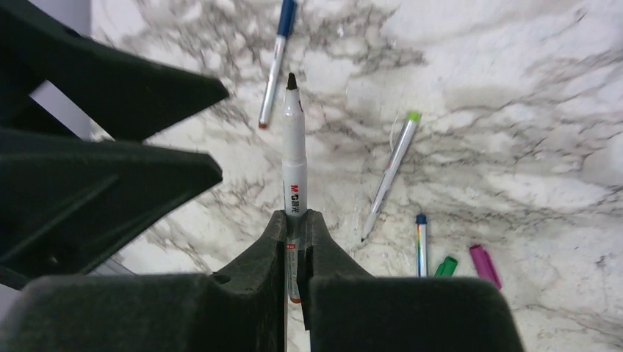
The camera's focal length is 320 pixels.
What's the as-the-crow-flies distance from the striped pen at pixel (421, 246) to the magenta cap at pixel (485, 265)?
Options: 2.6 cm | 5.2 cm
5.2 cm

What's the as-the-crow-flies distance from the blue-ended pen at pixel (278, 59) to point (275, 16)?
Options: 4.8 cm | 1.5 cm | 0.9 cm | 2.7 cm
4.8 cm

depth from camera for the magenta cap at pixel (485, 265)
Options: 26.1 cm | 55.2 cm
26.1 cm

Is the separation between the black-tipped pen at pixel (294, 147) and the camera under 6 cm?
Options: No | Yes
No

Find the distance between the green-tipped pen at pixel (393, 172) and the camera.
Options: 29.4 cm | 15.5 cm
29.4 cm

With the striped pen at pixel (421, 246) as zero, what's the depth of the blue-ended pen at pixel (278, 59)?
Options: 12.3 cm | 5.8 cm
5.8 cm

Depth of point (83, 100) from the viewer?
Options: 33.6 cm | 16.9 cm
16.9 cm

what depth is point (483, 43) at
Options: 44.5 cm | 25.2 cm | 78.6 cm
25.2 cm

